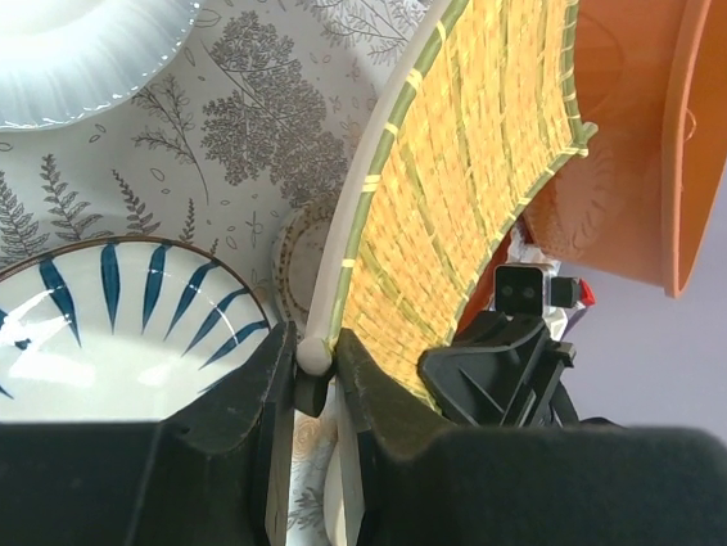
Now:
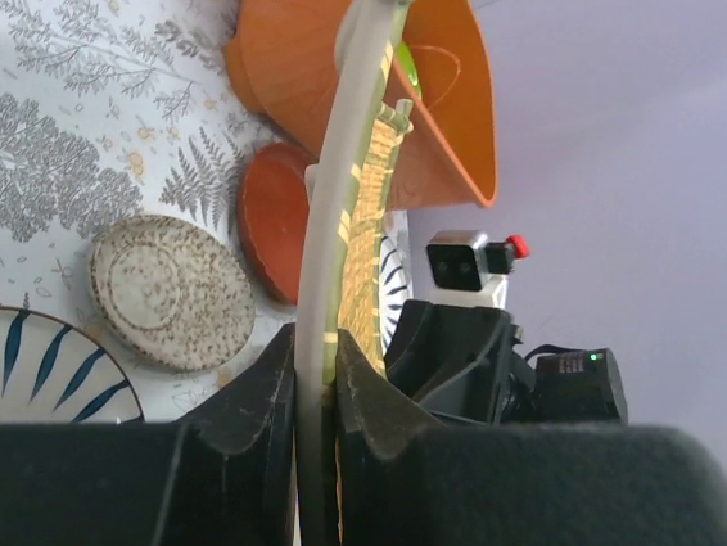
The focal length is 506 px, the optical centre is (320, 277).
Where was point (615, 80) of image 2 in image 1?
out of view
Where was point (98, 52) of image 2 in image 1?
[362, 4]
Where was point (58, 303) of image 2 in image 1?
[239, 258]
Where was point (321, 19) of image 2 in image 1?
[609, 41]
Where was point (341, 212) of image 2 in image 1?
moved
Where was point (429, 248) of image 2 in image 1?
moved
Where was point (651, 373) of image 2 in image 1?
out of view
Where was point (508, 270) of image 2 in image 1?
moved
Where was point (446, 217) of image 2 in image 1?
[601, 282]
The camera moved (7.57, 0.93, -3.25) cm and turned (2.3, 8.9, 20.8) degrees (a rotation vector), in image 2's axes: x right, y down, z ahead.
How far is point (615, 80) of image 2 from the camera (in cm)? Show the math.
Match in image 1: out of view, so can't triangulate
Depth by eye ≈ 73.3 cm
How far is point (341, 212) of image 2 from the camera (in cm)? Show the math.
Match in image 1: it moved, so can't triangulate
Depth by eye ≈ 10.2 cm
